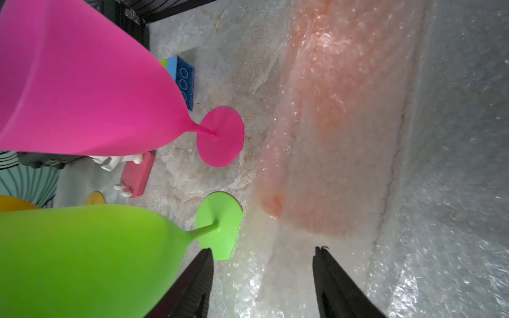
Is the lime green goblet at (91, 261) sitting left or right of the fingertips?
The lime green goblet at (91, 261)? left.
